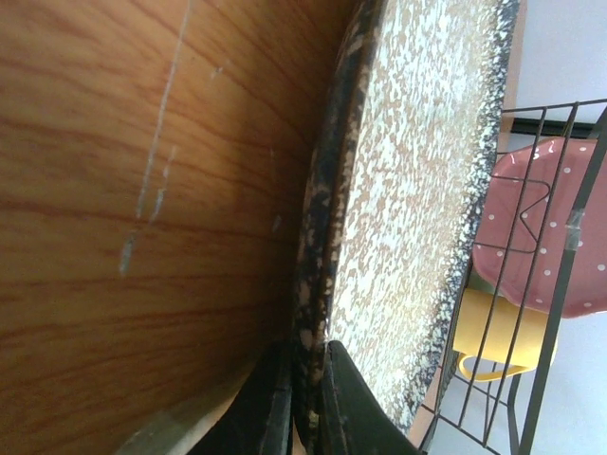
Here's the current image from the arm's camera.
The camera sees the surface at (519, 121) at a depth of 90.0 cm.
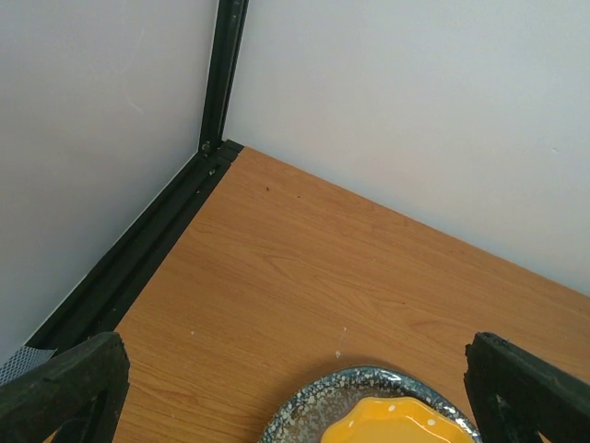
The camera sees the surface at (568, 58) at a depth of 41.7 cm.
